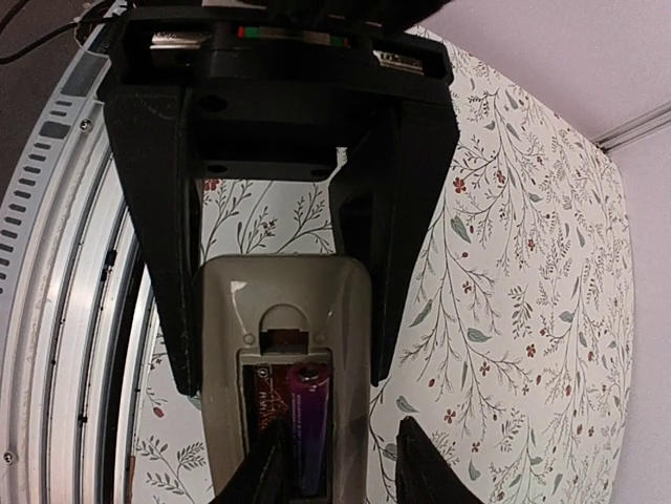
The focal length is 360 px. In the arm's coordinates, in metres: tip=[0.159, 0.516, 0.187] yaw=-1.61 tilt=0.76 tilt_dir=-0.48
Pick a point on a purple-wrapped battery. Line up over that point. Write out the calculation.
Purple-wrapped battery: pixel (308, 378)
Going straight down, the gripper lands at: (341, 432)
Offset right in the picture ≈ -0.013 m
Offset up in the picture ≈ 0.019 m
Picture right, in the arm's axes = (cos(yaw), sin(yaw)) = (cos(-1.61), sin(-1.61)) = (-0.039, -0.999)
Picture up, in the arm's axes = (-sin(yaw), cos(yaw)) = (0.999, -0.039)
Move = offset right · picture right + offset up · picture up = -0.013 · (-0.039, -0.999) + 0.019 · (0.999, -0.039) = (0.019, 0.012) m
Goal = tip + move = (0.159, 0.516) + (0.019, 0.012) = (0.178, 0.528) m
Length of the move = √(0.019² + 0.012²) = 0.022 m
Lined up before the move (within 0.02 m)? 0.022 ≥ 0.02, so no
